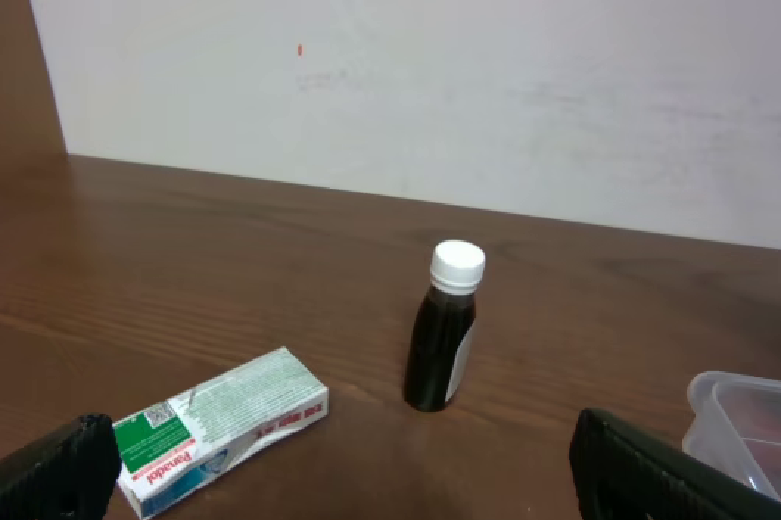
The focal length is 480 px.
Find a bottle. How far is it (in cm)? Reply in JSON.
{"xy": [442, 329], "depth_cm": 28.6}
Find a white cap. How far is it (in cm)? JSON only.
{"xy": [459, 257], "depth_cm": 27.0}
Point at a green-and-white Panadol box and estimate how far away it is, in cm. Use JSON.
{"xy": [190, 436], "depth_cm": 25.5}
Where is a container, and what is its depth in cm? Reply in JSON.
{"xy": [731, 444], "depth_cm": 18.2}
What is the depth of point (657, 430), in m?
0.31
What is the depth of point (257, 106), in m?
0.60
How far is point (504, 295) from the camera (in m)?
0.44
